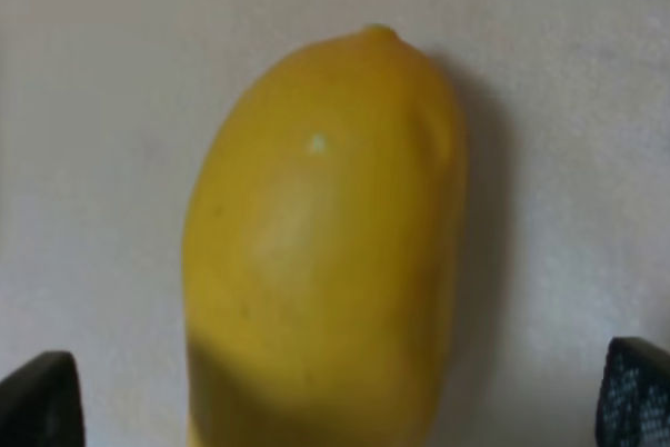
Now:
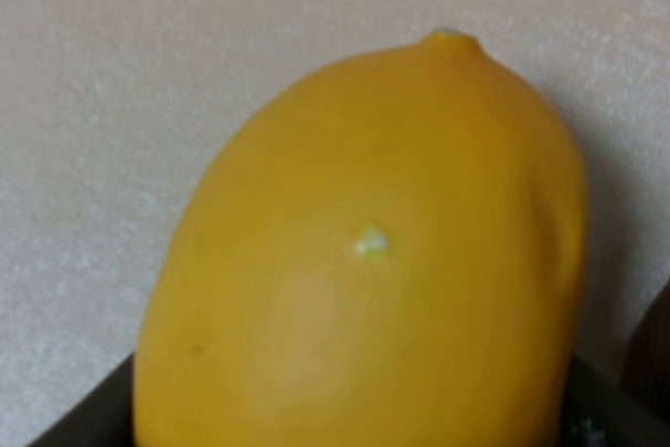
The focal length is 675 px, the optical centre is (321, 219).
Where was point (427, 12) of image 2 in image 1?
out of view
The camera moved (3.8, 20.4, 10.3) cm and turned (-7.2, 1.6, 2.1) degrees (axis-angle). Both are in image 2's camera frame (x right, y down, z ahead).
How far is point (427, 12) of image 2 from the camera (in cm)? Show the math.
Same point in image 1: out of view, so can't triangulate
Depth ≈ 12.8 cm
